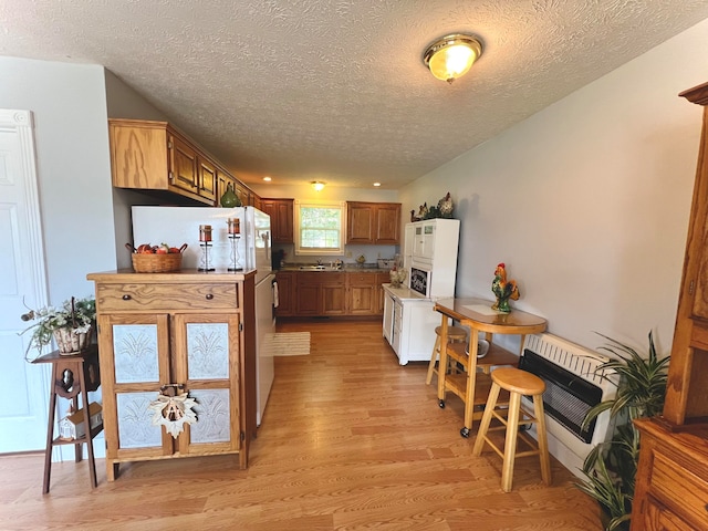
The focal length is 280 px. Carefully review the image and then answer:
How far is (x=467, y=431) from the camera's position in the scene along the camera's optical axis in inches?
83.5

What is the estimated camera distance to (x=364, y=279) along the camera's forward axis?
16.6 ft

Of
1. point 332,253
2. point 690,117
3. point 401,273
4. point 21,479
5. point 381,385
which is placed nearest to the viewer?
point 690,117

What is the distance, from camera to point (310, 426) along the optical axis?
223 centimetres

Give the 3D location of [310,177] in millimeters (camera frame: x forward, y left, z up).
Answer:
(4570, 702, 1413)

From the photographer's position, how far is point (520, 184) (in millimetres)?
2379

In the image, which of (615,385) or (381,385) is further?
(381,385)

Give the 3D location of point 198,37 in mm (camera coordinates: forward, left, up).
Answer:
(1406, 769, 1130)

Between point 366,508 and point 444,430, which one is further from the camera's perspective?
point 444,430

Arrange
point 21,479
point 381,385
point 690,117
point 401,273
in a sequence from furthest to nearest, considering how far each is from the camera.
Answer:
1. point 401,273
2. point 381,385
3. point 21,479
4. point 690,117

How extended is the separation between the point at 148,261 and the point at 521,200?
2.72 m

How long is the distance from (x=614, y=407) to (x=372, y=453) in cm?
141

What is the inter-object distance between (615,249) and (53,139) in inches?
134

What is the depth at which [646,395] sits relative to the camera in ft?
4.15

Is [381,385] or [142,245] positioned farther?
[381,385]

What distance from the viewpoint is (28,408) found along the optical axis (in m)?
1.83

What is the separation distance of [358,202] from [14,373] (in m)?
4.56

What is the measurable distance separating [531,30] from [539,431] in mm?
2184

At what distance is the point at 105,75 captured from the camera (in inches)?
67.9

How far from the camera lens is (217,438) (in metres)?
1.76

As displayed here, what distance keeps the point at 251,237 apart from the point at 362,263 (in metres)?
3.73

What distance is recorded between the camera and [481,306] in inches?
99.0

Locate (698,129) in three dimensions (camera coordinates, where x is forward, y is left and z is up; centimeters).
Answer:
(130, -158, 62)
